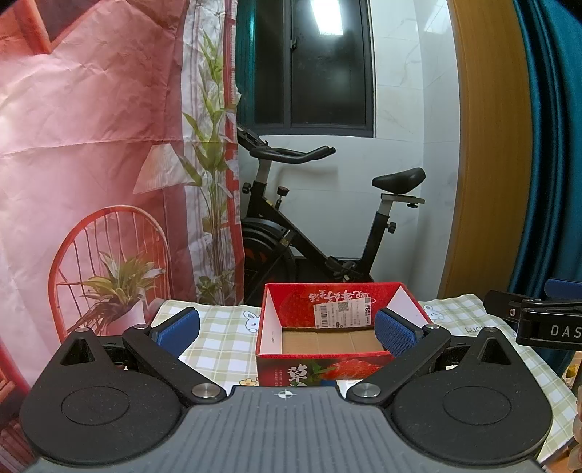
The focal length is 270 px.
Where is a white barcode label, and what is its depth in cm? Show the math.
Position in the image: (342, 314)
Edges: (313, 315), (371, 310)
Span in the image = sqrt((371 - 313)**2 + (315 - 310)**2) = 58 px
Real span ~ 13.8 cm
Distance from the camera = focal length * real span / span in the image = 270 * 13.8 / 58 = 64.2 cm
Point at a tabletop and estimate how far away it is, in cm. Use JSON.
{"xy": [226, 338], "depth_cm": 59.2}
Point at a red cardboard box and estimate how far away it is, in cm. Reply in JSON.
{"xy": [330, 340], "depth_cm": 58.5}
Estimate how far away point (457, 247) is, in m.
0.83
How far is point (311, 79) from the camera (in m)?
1.42
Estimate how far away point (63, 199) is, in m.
0.38
